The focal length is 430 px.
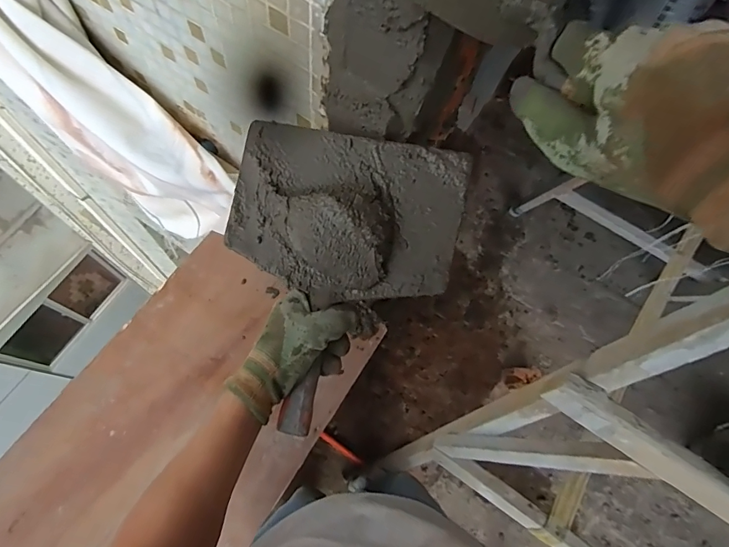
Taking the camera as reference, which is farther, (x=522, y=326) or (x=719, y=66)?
(x=522, y=326)

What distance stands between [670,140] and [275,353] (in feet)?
1.095

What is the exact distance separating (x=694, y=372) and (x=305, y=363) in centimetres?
158.4

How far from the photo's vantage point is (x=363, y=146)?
18.42 inches

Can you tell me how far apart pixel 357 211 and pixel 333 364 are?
0.162 metres

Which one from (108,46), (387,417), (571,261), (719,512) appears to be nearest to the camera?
(719,512)

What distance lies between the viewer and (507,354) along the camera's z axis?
150.8 centimetres

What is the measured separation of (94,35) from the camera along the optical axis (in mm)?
658

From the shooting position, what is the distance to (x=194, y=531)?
14.27 inches

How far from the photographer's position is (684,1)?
161.3 centimetres

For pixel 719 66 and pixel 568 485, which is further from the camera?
pixel 568 485

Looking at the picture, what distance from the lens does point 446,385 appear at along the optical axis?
4.782 ft

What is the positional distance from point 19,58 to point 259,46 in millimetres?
485

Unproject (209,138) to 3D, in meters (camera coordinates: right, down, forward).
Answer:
(-0.283, -0.246, 0.761)

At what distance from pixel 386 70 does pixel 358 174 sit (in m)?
0.108

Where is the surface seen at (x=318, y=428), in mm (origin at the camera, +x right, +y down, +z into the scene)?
(-97, 321, 885)

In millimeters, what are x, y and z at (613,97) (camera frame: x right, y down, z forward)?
(123, -87, 222)

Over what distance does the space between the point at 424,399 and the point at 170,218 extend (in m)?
0.974

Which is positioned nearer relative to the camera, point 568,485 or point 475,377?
point 568,485

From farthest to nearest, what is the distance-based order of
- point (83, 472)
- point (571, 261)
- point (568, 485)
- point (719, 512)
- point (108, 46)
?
1. point (571, 261)
2. point (568, 485)
3. point (83, 472)
4. point (108, 46)
5. point (719, 512)

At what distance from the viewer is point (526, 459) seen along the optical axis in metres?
0.686

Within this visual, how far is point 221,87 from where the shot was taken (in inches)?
23.59

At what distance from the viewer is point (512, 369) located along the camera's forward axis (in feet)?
4.707
